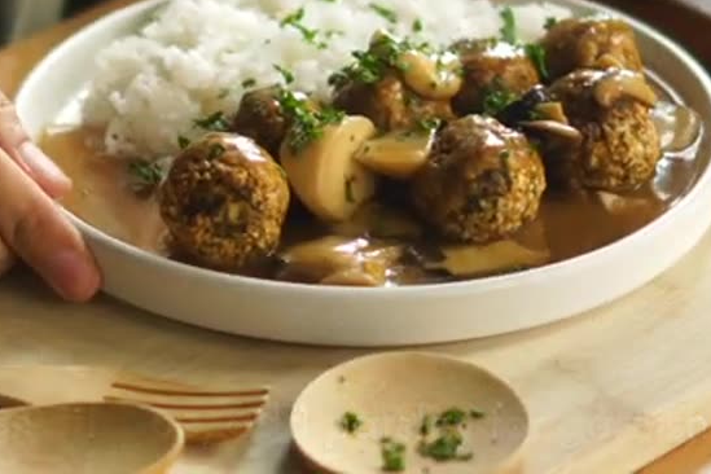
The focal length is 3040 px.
**Question:** Let me know whether the veggie ball seen at (224, 202) exceeds 3.9 in in width.
**Answer:** no

**Question:** Estimate the physical length of the sliced mushroom seen at (341, 262) from the picture.
**Answer:** ~1.6 in

**Question:** Can you tell how far the sliced mushroom seen at (341, 262) is from the camera?
**Answer:** ~38.9 in

